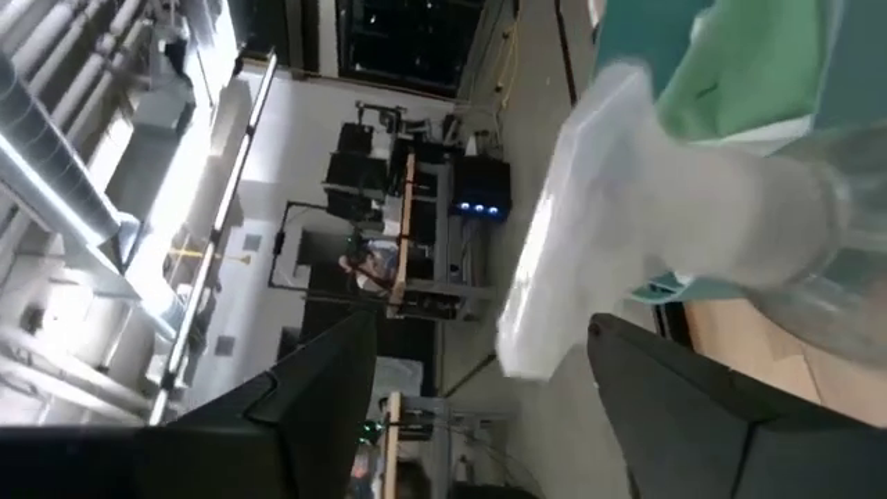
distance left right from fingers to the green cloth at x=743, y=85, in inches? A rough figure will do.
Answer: 7 inches to the right
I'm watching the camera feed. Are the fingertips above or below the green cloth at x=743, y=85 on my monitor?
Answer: below
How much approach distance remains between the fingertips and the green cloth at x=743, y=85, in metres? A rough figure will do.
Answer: 0.21 metres
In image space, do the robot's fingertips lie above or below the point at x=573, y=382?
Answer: above
